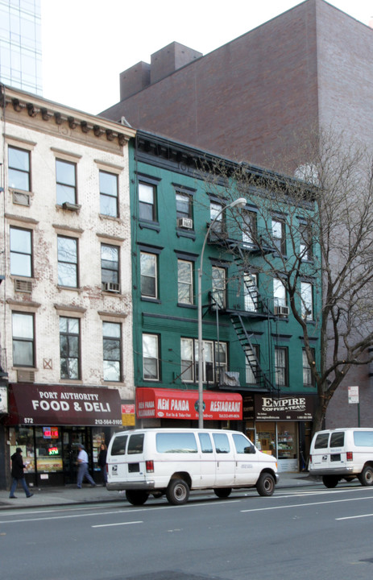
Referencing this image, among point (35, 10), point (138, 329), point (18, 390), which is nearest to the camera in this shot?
point (18, 390)

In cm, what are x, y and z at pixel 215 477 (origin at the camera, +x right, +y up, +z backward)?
(73, -472, -1914)

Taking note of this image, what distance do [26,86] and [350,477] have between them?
4473cm

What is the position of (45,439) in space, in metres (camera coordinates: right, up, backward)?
(-4.83, -5.12, -26.03)

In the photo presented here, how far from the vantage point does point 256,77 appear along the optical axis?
144ft

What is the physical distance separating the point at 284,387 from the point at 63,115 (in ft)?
52.1

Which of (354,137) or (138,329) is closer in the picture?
(138,329)

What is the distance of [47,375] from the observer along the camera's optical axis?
26250mm

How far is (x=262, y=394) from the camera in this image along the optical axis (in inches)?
1293

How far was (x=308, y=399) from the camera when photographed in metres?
35.1

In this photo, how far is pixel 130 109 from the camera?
5234 centimetres

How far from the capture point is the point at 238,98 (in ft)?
146

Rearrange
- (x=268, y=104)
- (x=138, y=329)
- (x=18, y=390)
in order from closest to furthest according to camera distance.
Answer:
(x=18, y=390) → (x=138, y=329) → (x=268, y=104)

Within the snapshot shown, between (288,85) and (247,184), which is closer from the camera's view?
(247,184)

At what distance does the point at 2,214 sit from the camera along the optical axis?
25844mm

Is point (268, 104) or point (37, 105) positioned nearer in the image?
point (37, 105)

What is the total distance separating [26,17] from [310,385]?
38.8 metres

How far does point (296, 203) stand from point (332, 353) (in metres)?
11.0

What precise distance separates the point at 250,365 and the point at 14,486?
13213 mm

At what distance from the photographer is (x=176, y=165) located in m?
31.9

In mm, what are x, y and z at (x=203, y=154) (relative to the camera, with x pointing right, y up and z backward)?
(728, 5844, -32719)

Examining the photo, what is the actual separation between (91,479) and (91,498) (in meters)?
3.24

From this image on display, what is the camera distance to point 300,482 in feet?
93.7
